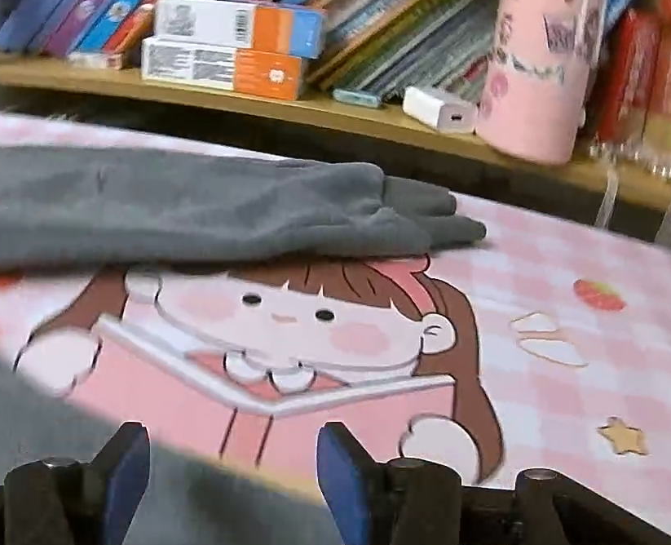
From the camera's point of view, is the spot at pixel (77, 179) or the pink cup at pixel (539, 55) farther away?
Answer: Comparing the spot at pixel (77, 179) and the pink cup at pixel (539, 55), the more distant object is the pink cup at pixel (539, 55).
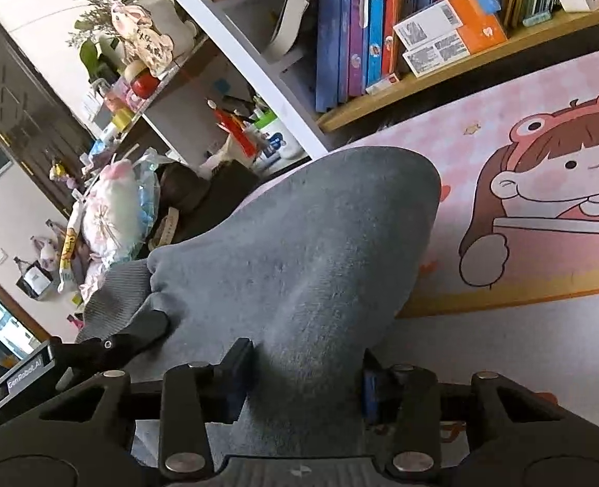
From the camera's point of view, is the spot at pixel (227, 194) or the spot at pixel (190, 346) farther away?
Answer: Comparing the spot at pixel (227, 194) and the spot at pixel (190, 346), the more distant object is the spot at pixel (227, 194).
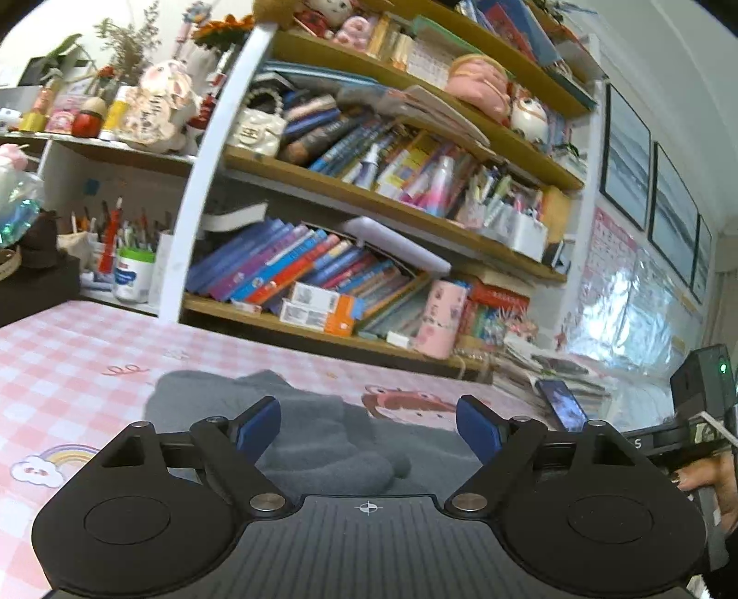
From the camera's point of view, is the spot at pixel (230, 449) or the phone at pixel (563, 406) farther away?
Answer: Comparing the spot at pixel (230, 449) and the phone at pixel (563, 406), the more distant object is the phone at pixel (563, 406).
